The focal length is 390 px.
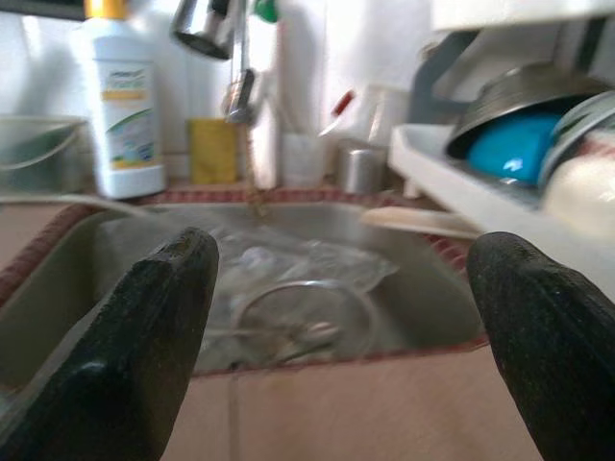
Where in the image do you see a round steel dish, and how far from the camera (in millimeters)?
(305, 319), 490 millimeters

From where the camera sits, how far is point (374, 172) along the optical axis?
551 millimetres

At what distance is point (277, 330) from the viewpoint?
0.475m

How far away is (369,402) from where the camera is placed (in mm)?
215

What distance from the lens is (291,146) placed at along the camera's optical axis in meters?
0.534

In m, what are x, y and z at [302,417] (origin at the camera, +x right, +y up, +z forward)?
(-0.003, -0.101, 0.202)

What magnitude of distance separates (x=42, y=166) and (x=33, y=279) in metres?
0.165

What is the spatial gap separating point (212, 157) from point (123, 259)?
18.5 centimetres

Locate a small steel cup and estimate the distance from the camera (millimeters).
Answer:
(361, 167), 548 millimeters

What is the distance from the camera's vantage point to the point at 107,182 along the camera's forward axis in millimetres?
463

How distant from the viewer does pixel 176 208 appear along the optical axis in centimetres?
49.1

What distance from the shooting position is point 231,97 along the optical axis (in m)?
0.525

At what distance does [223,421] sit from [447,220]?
33.3 centimetres

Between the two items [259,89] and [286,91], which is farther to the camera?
[286,91]

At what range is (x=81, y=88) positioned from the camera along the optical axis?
1.648 feet

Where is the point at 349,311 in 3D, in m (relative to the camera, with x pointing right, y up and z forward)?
(0.051, -0.106, 0.476)

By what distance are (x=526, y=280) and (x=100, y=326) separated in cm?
7.6

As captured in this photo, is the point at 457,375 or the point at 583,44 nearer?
the point at 457,375

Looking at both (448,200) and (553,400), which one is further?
(448,200)
